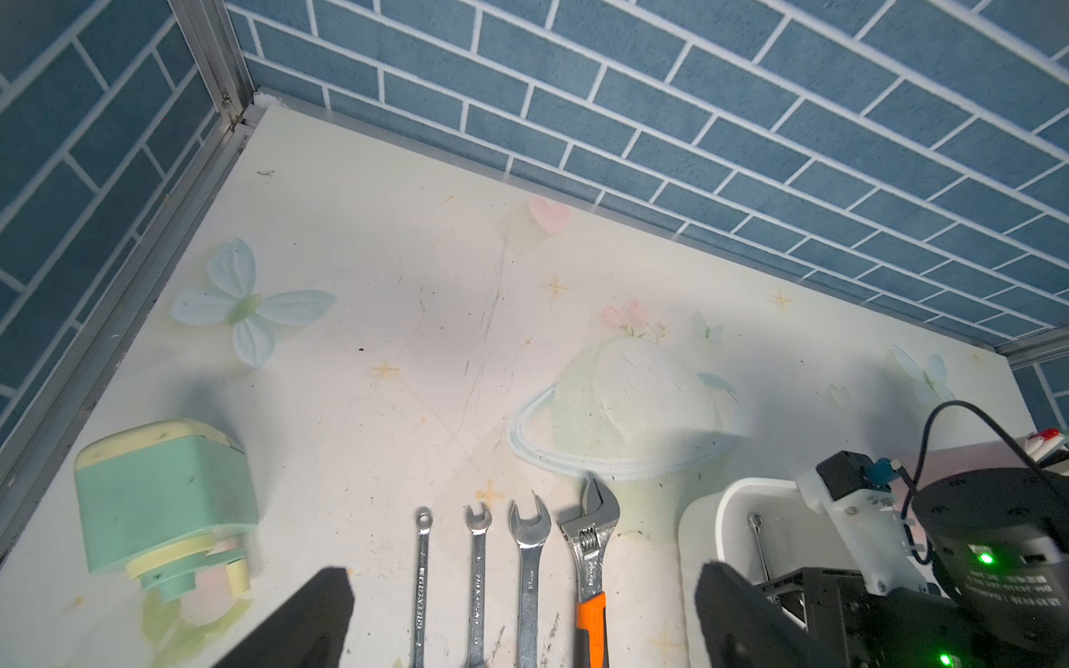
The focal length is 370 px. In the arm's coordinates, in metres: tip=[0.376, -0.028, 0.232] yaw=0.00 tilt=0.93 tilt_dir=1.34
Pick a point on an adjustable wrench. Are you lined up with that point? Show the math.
Adjustable wrench: at (588, 532)
Going straight down, the gripper lands at: (438, 547)
Error right in the image ≈ 0.122 m
Error up in the image ≈ 0.011 m
Image right, in the arm's axes = (cos(yaw), sin(yaw)) = (cos(0.00), sin(0.00)) = (1.000, 0.000)
Image up, in the arm's axes = (-sin(yaw), cos(yaw)) = (0.000, 1.000)
Move = error right × image right + error up × image up = 0.122 × (1.000, 0.000) + 0.011 × (0.000, 1.000) = (0.122, 0.011) m
Target = tip + move = (0.376, -0.028) + (0.122, 0.011) = (0.498, -0.017) m
Distance to move = √(0.122² + 0.011²) = 0.122 m
Lined up (within 0.02 m)? 0.122 ≥ 0.02, so no
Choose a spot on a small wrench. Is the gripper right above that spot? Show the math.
Small wrench: at (425, 518)
Going straight down, the gripper lands at: (438, 547)
Error right in the image ≈ -0.012 m
Error up in the image ≈ 0.020 m
Image right, in the arm's axes = (cos(yaw), sin(yaw)) = (cos(0.00), sin(0.00)) = (1.000, 0.000)
Image up, in the arm's axes = (-sin(yaw), cos(yaw)) = (0.000, 1.000)
Move = error right × image right + error up × image up = -0.012 × (1.000, 0.000) + 0.020 × (0.000, 1.000) = (-0.012, 0.020) m
Target = tip + move = (0.376, -0.028) + (-0.012, 0.020) = (0.364, -0.008) m
Distance to move = √((-0.012)² + 0.020²) = 0.023 m
Lined up (within 0.02 m)? 0.023 ≥ 0.02, so no
